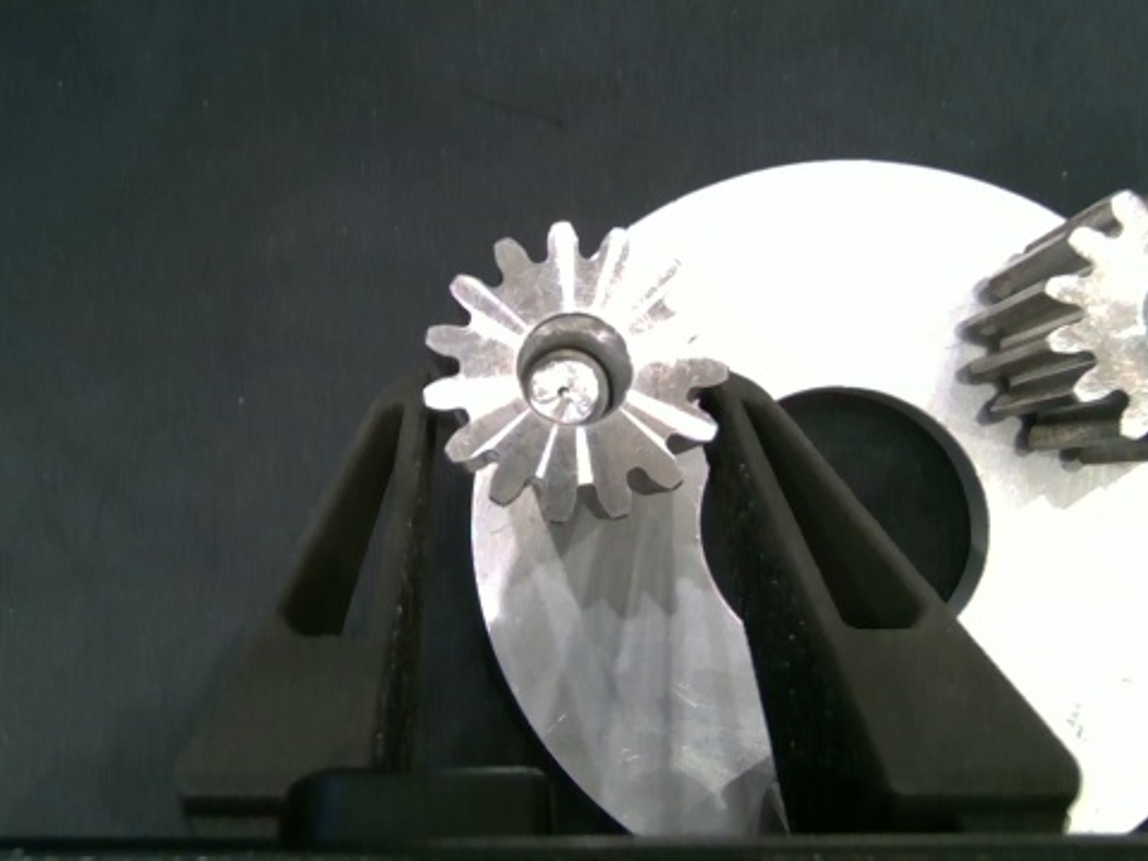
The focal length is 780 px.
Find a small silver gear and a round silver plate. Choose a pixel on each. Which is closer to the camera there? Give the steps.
Small silver gear: at (582, 374), depth ~ 10.8 cm
Round silver plate: at (835, 252), depth ~ 14.7 cm
Depths: 10.8 < 14.7
Closer: small silver gear
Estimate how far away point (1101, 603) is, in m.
0.137
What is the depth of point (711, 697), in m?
0.144
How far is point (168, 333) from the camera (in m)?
0.174
